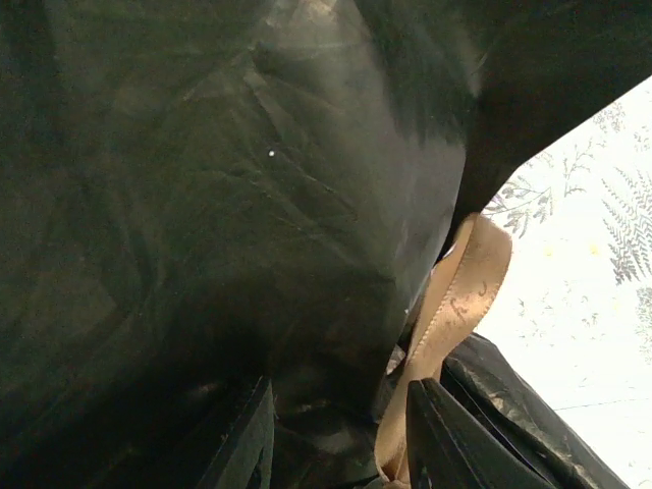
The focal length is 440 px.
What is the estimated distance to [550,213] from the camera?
0.292 m

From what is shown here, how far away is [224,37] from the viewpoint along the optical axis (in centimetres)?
6.8

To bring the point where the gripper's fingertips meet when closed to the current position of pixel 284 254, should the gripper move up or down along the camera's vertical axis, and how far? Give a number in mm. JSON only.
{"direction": "up", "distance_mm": 32}

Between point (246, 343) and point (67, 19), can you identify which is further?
point (246, 343)

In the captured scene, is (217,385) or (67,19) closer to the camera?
(67,19)

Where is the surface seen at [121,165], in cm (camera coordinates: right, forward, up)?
(-3.3, 7.2, 1.3)

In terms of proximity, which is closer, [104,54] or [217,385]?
[104,54]

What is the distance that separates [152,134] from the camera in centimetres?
7.1

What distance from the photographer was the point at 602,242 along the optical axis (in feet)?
1.050

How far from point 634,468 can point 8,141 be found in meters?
0.349

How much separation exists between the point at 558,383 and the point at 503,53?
22.9 cm

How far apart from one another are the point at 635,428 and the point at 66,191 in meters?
0.344

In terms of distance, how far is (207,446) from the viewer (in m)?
0.063

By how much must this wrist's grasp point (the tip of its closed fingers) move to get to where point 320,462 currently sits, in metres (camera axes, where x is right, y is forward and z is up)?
(-0.005, 0.010, -0.018)

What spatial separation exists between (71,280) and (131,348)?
0.016 m

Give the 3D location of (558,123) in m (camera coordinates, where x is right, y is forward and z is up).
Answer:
(0.045, 0.085, 0.024)

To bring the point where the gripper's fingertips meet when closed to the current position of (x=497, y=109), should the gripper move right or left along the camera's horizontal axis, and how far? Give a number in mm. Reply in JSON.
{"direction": "right", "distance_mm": 31}

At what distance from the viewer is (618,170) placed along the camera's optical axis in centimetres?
36.8

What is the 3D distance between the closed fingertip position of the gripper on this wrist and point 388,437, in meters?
0.014

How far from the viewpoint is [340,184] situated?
0.261 ft

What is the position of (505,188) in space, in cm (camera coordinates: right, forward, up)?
(11.2, 27.2, 3.5)

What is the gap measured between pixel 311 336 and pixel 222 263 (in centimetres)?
2.5

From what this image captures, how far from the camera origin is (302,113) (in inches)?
2.92

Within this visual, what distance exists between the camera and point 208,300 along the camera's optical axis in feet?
0.270
